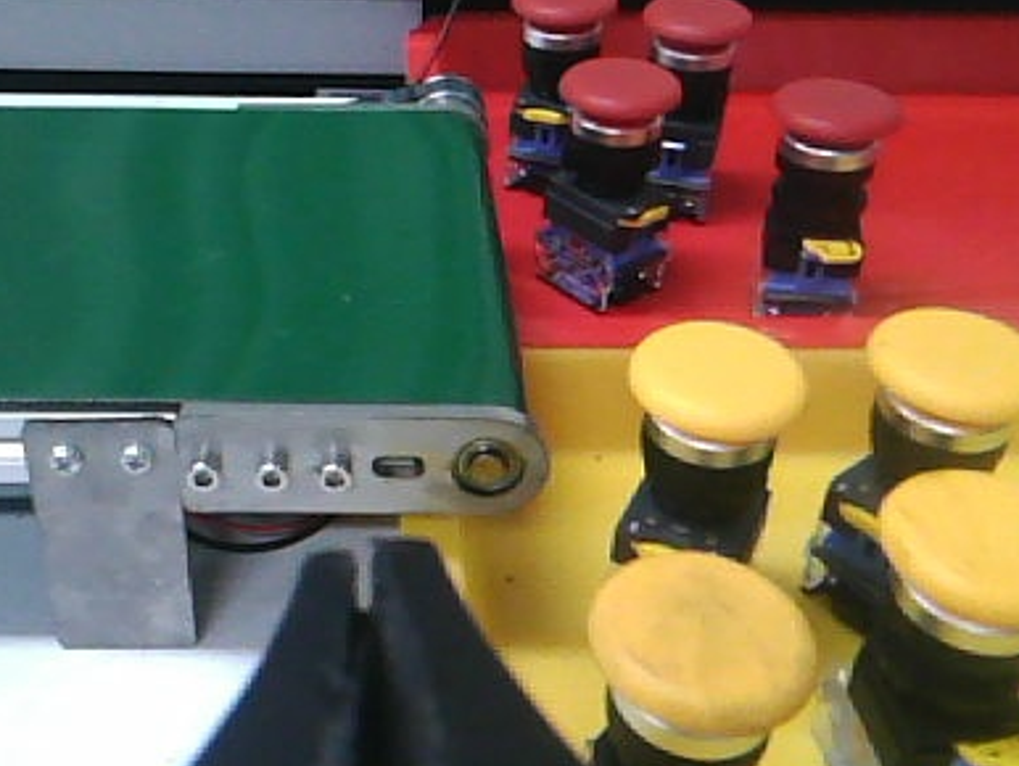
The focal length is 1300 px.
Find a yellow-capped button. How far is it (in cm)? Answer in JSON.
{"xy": [698, 640], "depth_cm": 22.0}
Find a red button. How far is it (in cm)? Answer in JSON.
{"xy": [827, 112], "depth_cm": 39.2}
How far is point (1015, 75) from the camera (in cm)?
57.5
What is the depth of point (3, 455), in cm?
29.0
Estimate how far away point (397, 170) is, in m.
0.376
